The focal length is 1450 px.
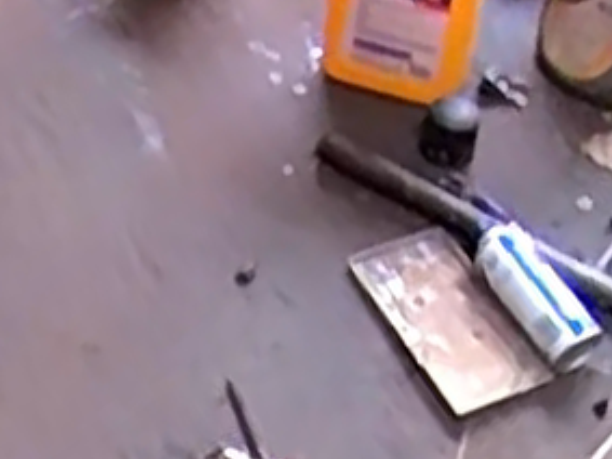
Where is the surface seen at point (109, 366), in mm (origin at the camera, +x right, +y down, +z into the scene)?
(-213, 148, 1581)

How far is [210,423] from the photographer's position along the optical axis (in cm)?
153.1

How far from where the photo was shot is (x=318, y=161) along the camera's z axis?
1.77 m

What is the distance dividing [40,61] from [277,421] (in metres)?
0.61

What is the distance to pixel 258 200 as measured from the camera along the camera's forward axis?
1.75 meters

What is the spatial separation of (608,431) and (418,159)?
1.400 ft

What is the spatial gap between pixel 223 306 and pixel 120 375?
0.15 metres

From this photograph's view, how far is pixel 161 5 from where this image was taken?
1.95m

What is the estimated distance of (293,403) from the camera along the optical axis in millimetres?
1553

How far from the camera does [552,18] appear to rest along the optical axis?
6.058 feet

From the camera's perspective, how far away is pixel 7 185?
5.741 feet

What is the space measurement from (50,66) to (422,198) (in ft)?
1.70

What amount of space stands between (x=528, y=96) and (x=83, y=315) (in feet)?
2.14

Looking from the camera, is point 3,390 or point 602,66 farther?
point 602,66

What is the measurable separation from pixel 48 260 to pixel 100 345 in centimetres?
13.9

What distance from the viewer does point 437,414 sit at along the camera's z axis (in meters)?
1.55

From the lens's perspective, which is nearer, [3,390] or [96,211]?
[3,390]

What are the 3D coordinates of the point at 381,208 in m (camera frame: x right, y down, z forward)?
(0.090, -0.025, 1.740)

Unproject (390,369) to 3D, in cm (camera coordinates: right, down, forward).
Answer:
(9.2, 15.2, 159.8)

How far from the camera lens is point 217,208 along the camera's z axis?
1.74m
